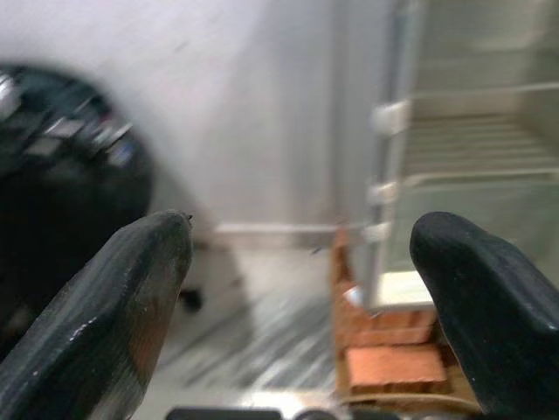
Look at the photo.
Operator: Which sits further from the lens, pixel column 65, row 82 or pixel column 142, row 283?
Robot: Pixel column 65, row 82
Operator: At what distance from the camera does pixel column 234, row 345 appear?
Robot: 93.2 cm
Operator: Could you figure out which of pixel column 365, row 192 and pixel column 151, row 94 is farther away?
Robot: Pixel column 151, row 94
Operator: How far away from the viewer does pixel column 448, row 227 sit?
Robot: 8.4 cm
